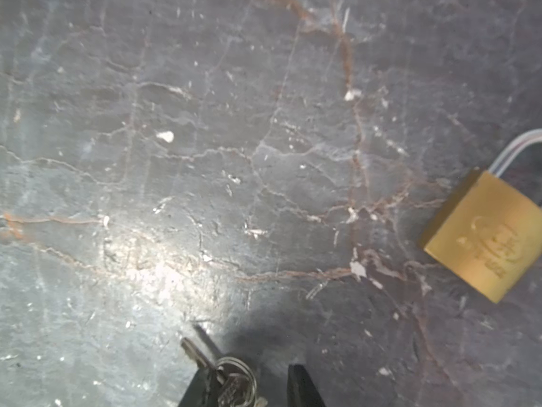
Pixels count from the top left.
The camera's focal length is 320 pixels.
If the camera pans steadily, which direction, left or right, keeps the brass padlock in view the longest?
right
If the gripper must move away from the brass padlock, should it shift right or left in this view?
left
